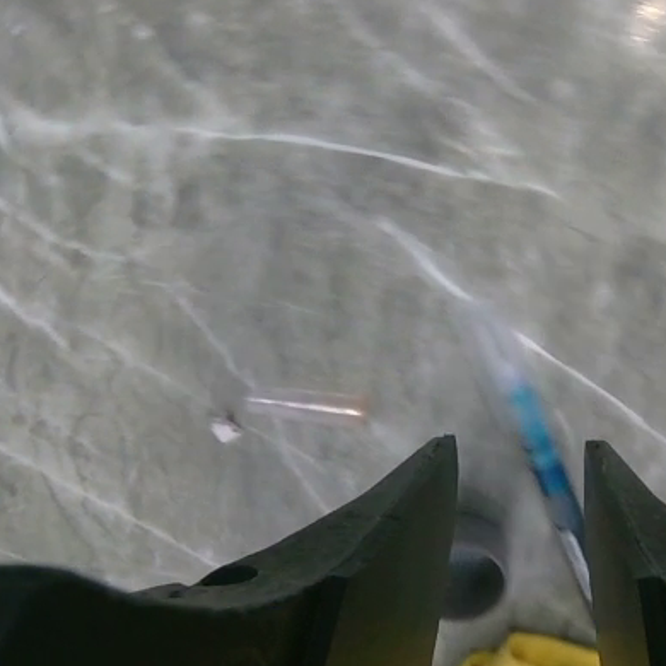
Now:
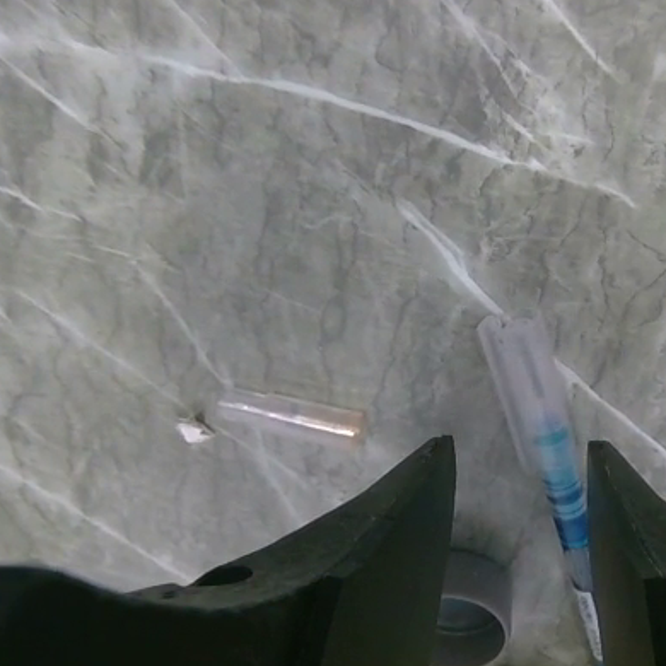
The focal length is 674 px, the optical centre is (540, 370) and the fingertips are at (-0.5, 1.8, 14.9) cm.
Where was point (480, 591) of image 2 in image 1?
[479, 542]
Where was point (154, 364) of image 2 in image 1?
[191, 376]
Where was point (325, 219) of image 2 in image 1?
[320, 238]
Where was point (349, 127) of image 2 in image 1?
[333, 163]
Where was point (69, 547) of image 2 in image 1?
[124, 552]
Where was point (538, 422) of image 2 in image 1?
[508, 386]
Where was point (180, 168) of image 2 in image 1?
[204, 210]
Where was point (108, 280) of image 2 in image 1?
[151, 309]
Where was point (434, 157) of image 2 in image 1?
[401, 179]
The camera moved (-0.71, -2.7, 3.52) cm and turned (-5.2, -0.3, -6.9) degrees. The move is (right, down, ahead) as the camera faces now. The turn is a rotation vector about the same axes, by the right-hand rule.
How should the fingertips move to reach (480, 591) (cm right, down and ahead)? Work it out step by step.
Same point in image 1: (479, 542)
Lens distortion: small
With the camera's turn undone = (479, 542) rotated by (5.2, 0.3, 6.9) degrees = (467, 470)
Parallax in y = 470 - 591 = -121 px
Pixels from centre = 470 - 370 = 100 px
Depth = (focal length * move down - pixels from centre * move ahead) / parallax = (674 * (-2.7) - 100 * 3.52) / (-121) = (-1819.8 - 352) / (-121) = -2171.8 / (-121) = 17.9 cm
Right of the camera = (x - centre x) * depth / focal length = (480 - 540) * 17.9 / 674 = -1.6 cm
Down from the camera = (y - centre y) * depth / focal length = (591 - 370) * 17.9 / 674 = 5.9 cm
Offset = (right, down, depth) - fingertips = (-1.6, 5.9, 17.9) - (-0.5, 1.8, 14.9) = (-1.1, 4.1, 3.0) cm
Between the fingers? no
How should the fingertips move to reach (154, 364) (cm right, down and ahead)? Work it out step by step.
Same point in image 1: (191, 376)
Lens distortion: small
With the camera's turn undone = (191, 376) rotated by (5.2, 0.3, 6.9) degrees = (199, 273)
Parallax in y = 273 - 364 = -91 px
Pixels from centre = 273 - 370 = -97 px
Depth = (focal length * move down - pixels from centre * move ahead) / parallax = (674 * (-2.7) - (-97) * 3.52) / (-91) = (-1819.8 - (-341.44)) / (-91) = -1478.36 / (-91) = 16.2 cm
Right of the camera = (x - centre x) * depth / focal length = (154 - 540) * 16.2 / 674 = -9.3 cm
Down from the camera = (y - centre y) * depth / focal length = (364 - 370) * 16.2 / 674 = -0.1 cm
Offset = (right, down, depth) - fingertips = (-9.3, -0.1, 16.2) - (-0.5, 1.8, 14.9) = (-8.8, -1.9, 1.3) cm
Between the fingers? no
